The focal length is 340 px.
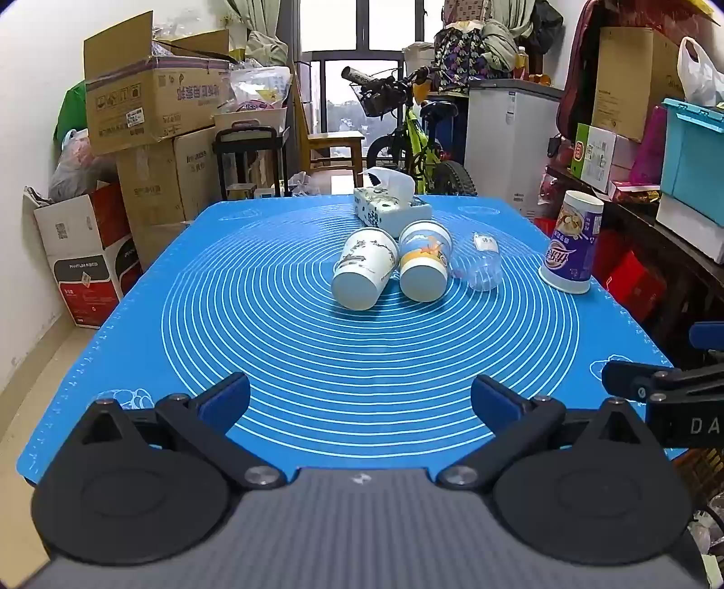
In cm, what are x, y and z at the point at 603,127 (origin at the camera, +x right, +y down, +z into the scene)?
(85.3, -59.7, 86.0)

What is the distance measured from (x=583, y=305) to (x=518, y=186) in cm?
122.4

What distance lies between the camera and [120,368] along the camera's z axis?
274mm

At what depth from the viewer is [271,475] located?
6.1 cm

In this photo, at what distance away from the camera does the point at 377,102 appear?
55.68 inches

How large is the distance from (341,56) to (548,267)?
3.032 m

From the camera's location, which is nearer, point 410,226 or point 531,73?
point 410,226

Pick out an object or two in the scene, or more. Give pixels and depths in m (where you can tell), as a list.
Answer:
- bicycle (421,141)
- blue-and-orange paper cup (426,263): 0.350 m
- clear plastic cup (484,267)
- purple cup (573,243): 0.367 m
- blue mat (317,363): 0.297 m
- white paper cup (362,272): 0.335 m

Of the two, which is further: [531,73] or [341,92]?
[341,92]

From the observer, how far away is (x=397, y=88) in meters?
1.359

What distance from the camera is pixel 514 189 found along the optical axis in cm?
140.3

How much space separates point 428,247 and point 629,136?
0.988m

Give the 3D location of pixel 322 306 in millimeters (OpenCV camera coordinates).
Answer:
(-44, 11, 372)

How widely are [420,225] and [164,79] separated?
756mm

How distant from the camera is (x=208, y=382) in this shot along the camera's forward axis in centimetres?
27.1

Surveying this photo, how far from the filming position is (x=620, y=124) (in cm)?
77.2

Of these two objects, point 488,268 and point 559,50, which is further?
point 559,50

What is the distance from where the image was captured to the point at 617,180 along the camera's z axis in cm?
81.5
